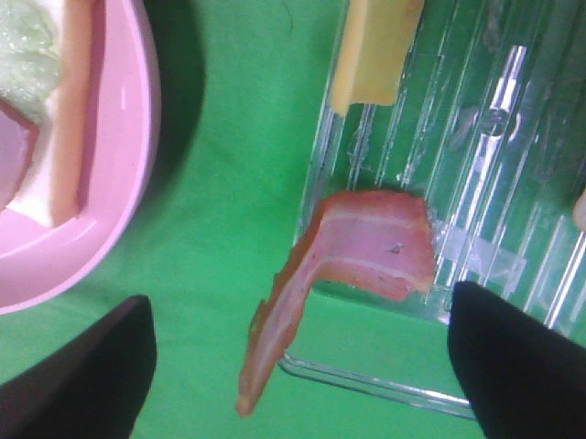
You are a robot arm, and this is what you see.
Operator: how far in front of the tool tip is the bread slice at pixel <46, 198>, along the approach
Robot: ~8.5cm
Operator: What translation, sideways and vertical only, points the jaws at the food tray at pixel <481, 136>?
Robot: Right 7.9cm and up 3.0cm
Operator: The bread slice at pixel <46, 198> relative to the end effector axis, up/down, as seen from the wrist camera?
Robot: Up 0.4cm
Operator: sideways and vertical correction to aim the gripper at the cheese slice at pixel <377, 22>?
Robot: Right 2.5cm and up 7.3cm
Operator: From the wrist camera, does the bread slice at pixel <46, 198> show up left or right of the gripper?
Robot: Left
